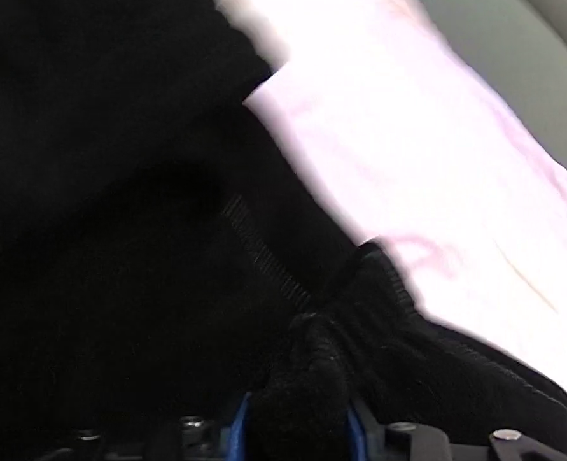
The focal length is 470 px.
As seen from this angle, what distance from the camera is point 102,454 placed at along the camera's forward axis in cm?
7.9

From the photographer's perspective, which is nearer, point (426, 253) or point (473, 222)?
point (426, 253)

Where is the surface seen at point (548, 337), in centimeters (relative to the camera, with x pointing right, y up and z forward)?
(27.4, -10.5, 42.7)

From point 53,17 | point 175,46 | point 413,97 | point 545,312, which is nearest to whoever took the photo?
point 53,17

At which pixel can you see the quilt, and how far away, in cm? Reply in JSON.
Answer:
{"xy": [463, 168], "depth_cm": 54.3}

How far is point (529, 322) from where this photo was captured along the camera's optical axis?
0.421 meters

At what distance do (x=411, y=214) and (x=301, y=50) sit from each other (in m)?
0.205

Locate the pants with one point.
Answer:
(5,193)

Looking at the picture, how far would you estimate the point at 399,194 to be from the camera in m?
0.411

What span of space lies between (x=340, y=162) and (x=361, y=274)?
191mm

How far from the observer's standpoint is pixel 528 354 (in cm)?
38.4

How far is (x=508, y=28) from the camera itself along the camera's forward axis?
1.001m

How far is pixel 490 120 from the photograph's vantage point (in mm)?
737

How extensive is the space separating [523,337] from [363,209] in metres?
0.202

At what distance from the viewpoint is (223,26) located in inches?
8.09

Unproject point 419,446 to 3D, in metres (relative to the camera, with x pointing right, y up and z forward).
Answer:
(0.026, -0.040, 0.080)

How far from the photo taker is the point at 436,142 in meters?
0.537

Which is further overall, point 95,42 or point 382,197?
point 382,197

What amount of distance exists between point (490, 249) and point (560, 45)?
837 millimetres
